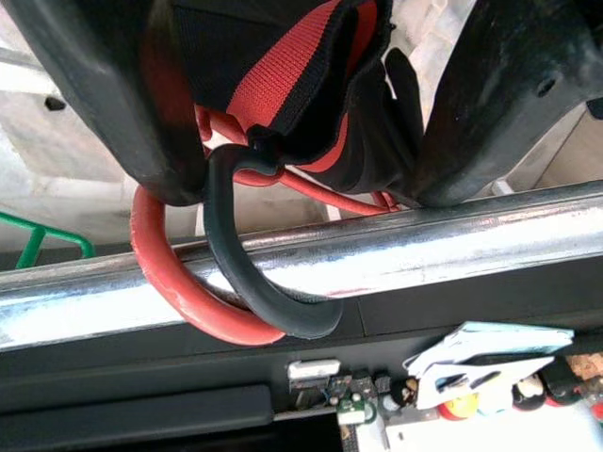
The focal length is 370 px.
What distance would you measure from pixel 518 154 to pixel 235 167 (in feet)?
0.21

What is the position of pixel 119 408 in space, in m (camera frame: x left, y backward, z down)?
(0.415, -0.852, 0.410)

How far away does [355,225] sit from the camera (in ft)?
0.32

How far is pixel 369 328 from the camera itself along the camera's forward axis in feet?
2.68

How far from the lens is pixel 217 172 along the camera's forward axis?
0.288 ft

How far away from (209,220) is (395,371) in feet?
3.11

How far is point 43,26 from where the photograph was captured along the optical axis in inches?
2.27

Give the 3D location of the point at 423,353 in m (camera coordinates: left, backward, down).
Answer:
(-0.276, -0.836, 0.278)

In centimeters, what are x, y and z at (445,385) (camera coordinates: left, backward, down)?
(-35.2, -90.3, 37.9)

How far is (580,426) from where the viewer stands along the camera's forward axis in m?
1.02

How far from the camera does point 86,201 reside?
1.10m

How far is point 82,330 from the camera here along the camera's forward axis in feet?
0.32

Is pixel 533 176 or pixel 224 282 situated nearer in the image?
pixel 224 282

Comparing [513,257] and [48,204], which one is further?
[48,204]

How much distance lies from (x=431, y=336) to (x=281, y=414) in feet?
1.38

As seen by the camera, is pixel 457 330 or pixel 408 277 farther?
pixel 457 330

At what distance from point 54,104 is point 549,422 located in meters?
1.53

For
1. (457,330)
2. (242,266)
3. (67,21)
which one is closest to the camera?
(67,21)

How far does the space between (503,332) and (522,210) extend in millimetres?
835

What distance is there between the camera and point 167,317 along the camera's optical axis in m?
0.09

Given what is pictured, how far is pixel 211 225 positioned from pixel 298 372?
0.81 m

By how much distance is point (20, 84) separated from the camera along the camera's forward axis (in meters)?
0.85

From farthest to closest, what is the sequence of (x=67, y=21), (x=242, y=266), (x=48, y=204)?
1. (x=48, y=204)
2. (x=242, y=266)
3. (x=67, y=21)
